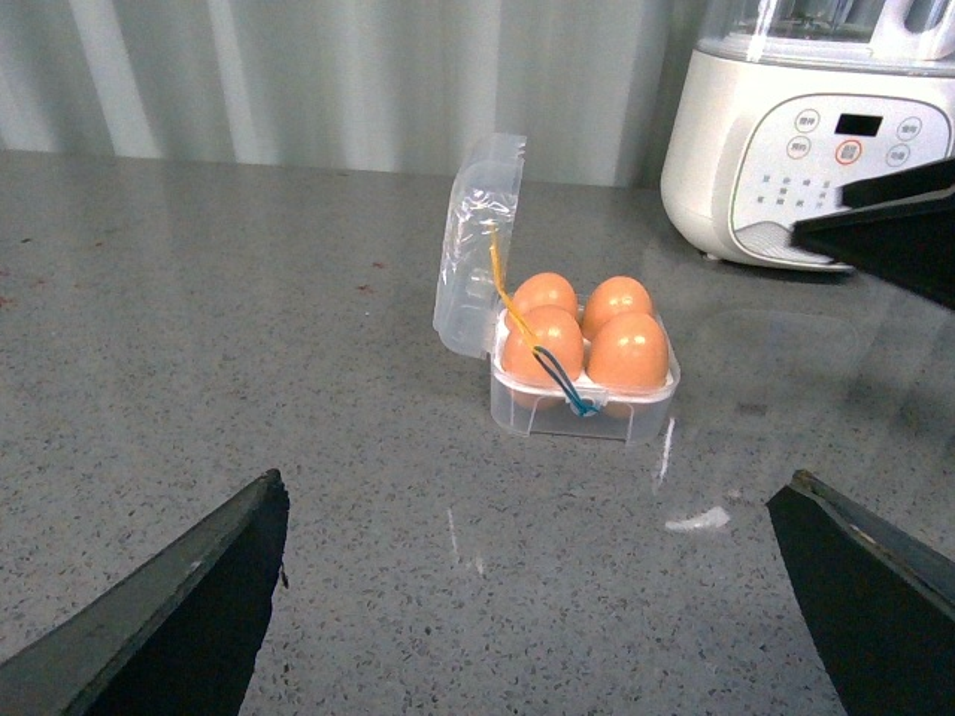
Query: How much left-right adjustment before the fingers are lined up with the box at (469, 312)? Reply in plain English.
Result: The sideways correction needed to align the end effector with the box at (469, 312) is 1.2 centimeters to the left.
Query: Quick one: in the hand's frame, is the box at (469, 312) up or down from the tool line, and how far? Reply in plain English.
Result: The TCP, moving up or down in the tool frame to center on the box at (469, 312), needs to go 5.7 centimeters down.
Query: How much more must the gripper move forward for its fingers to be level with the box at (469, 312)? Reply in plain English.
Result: Only counting the approach direction, the box at (469, 312) is forward of the fingertip plane by 19.6 centimeters.
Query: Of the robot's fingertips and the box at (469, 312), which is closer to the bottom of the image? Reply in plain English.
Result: The robot's fingertips are nearer the bottom of the image than the box at (469, 312).
